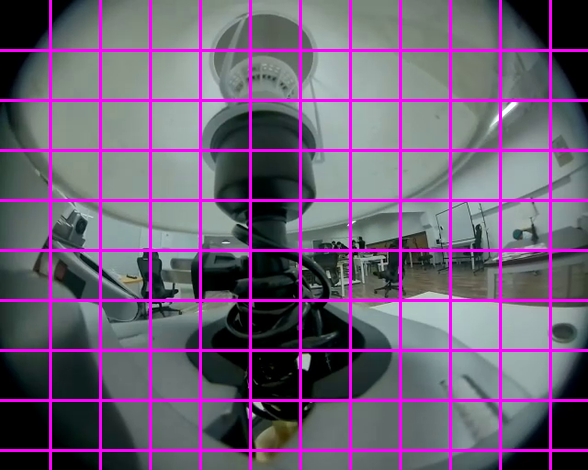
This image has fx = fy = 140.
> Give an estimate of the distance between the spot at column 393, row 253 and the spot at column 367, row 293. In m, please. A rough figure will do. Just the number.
1.0
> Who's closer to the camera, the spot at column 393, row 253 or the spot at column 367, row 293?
spot at column 393, row 253
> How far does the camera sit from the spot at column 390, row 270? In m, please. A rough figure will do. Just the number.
2.2
